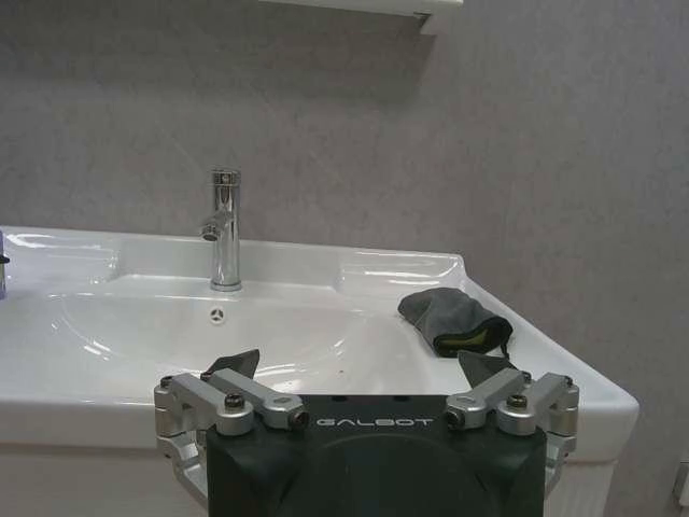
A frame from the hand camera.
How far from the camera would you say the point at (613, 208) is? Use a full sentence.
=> The z-distance from the camera to the point at (613, 208) is 76.8 cm.
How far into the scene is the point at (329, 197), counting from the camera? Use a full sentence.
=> The point at (329, 197) lies at roughly 73.7 cm from the camera.
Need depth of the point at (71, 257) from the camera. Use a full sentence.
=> Seen from the camera, the point at (71, 257) lies at a depth of 69.1 cm.
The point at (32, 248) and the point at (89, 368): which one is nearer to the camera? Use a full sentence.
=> Of the point at (32, 248) and the point at (89, 368), nearest the camera position is the point at (89, 368).
